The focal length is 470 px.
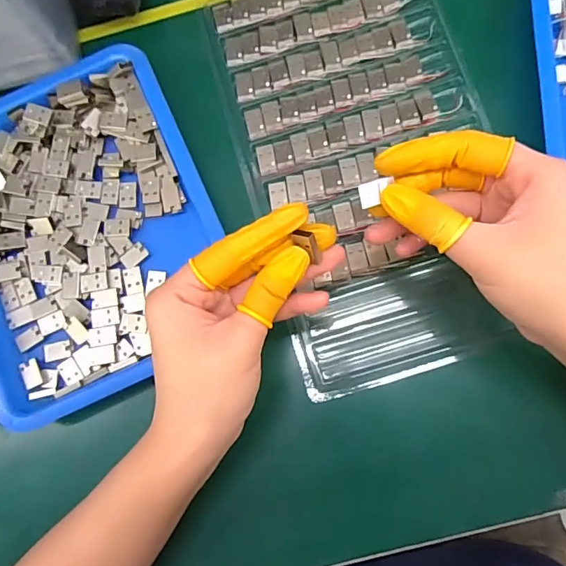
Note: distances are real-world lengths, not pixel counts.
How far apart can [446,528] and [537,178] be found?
0.697ft

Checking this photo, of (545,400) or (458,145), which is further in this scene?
(545,400)

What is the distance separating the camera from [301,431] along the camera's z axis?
11.99 inches

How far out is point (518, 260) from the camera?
213 millimetres

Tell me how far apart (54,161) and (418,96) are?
25.2 centimetres

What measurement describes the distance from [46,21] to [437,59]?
0.258 m

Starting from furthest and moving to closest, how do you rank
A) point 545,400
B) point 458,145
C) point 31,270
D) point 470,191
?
point 31,270
point 545,400
point 470,191
point 458,145

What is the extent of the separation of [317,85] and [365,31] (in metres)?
0.052

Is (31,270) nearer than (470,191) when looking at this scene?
No

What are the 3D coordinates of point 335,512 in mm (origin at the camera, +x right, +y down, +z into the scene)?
(33, 145, 293)

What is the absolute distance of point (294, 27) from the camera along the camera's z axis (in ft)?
1.100

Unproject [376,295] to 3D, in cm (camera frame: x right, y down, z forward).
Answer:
(6.1, 0.9, 30.4)

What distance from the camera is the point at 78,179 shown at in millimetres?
329

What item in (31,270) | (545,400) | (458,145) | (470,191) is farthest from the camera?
(31,270)

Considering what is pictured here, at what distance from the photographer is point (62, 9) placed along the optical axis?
331 mm

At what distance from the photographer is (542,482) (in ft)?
0.913

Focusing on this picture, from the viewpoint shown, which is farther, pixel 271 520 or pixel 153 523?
pixel 271 520

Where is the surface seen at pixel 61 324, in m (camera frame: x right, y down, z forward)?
(-0.146, 0.028, 0.313)

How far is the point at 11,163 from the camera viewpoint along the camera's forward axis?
1.080ft

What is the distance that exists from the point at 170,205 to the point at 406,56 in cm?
18.9

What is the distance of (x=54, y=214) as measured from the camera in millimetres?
323

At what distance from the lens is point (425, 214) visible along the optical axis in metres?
0.222

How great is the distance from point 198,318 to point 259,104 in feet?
0.577
